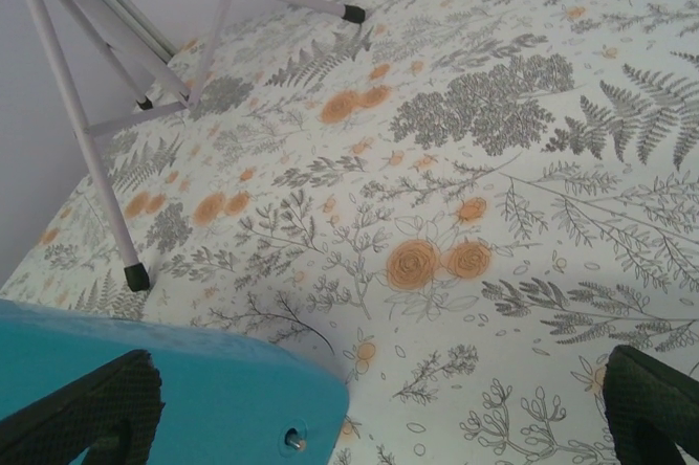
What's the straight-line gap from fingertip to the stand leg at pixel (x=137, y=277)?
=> 0.406 m
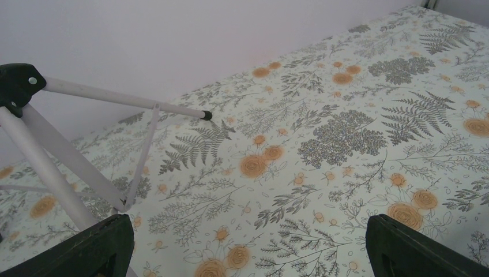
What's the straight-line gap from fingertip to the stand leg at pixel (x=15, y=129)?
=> 0.202 m
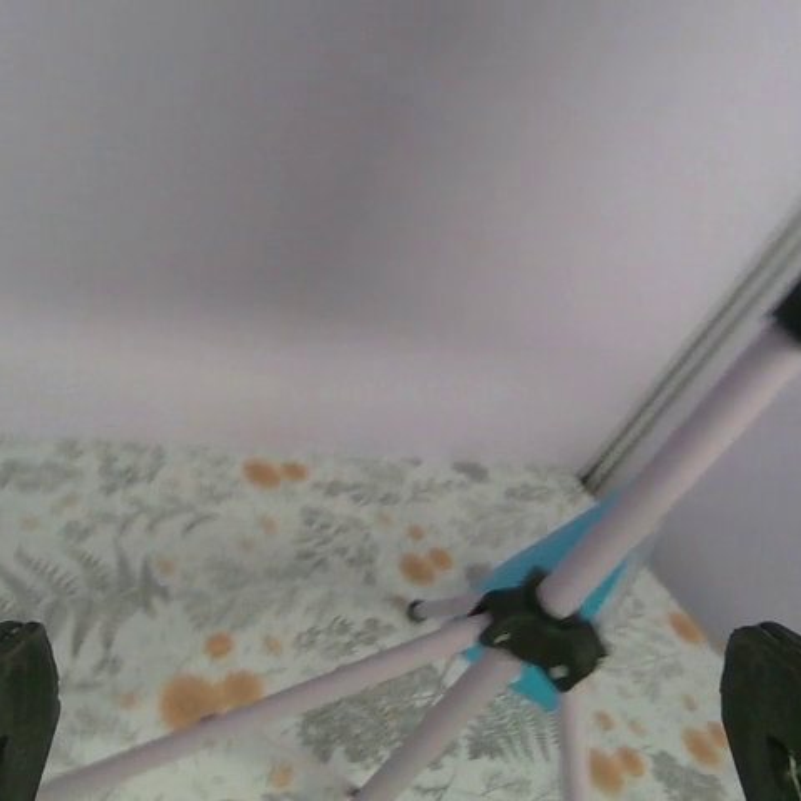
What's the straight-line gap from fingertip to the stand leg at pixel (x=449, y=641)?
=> 0.259 m
